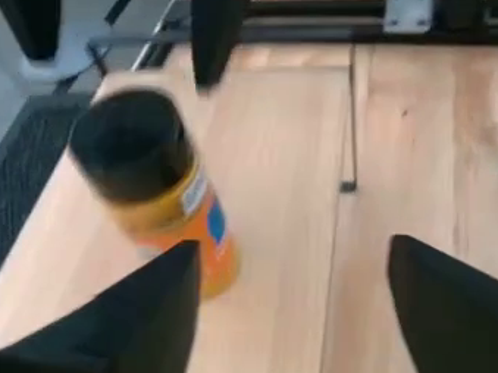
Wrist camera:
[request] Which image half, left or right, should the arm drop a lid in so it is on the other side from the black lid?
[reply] right
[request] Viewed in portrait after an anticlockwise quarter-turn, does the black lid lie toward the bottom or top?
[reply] bottom
